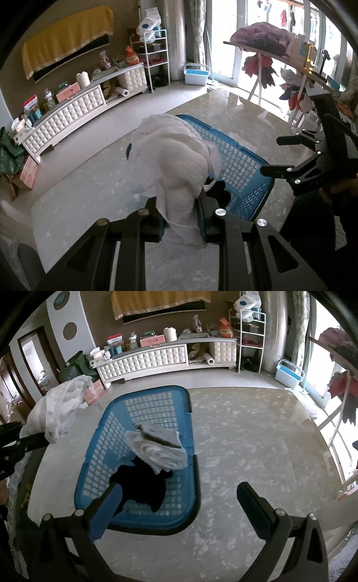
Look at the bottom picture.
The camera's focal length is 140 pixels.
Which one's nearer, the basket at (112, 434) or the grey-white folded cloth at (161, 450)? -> the grey-white folded cloth
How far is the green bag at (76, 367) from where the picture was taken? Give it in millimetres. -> 1003 mm
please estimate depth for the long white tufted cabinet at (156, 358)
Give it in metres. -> 1.260 m
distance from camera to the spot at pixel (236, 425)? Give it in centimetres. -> 34.3 cm
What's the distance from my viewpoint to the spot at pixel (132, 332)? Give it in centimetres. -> 108.0 cm
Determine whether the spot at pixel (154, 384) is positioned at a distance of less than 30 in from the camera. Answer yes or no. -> no
